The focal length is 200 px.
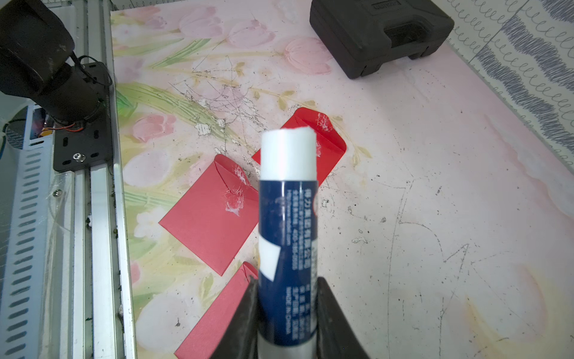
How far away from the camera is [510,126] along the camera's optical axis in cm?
38.5

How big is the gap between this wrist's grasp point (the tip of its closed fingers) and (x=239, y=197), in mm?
208

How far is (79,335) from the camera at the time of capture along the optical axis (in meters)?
0.22

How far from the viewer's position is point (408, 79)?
41.5 centimetres

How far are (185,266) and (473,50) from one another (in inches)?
27.69

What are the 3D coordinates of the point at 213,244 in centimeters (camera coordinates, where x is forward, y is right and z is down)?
(26.6, -9.4, 8.5)

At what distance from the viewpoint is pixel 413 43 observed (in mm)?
391

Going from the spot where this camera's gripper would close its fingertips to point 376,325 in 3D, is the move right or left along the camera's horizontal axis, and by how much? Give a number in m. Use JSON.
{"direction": "right", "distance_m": 0.112}

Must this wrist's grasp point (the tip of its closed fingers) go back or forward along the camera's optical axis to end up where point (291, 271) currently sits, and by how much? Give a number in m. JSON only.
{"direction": "back", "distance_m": 0.022}

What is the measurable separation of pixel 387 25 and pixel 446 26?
12.5 cm

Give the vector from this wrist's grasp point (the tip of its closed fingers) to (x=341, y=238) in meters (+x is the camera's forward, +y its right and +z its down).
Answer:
(0.186, 0.079, 0.031)

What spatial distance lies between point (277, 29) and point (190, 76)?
22.0 centimetres

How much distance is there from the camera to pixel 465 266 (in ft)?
0.91

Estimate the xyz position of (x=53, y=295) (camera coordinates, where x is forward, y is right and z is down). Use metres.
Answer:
(0.230, -0.265, 0.128)

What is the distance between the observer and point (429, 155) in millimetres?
346

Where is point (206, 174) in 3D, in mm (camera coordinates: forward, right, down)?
(302, -118, -1)

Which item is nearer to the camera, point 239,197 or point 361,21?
point 239,197

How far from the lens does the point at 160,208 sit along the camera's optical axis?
0.28 m

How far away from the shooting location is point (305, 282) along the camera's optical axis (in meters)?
0.07

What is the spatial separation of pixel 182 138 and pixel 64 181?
162mm

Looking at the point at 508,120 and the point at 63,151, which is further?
the point at 508,120

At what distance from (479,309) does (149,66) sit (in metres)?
0.63

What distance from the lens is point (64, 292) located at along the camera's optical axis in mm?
232

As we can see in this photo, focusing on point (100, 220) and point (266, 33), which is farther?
point (266, 33)

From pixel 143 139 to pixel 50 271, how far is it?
7.39 inches

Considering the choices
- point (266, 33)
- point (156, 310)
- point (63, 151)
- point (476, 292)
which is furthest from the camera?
point (266, 33)

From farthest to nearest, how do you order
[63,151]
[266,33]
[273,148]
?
[266,33]
[63,151]
[273,148]
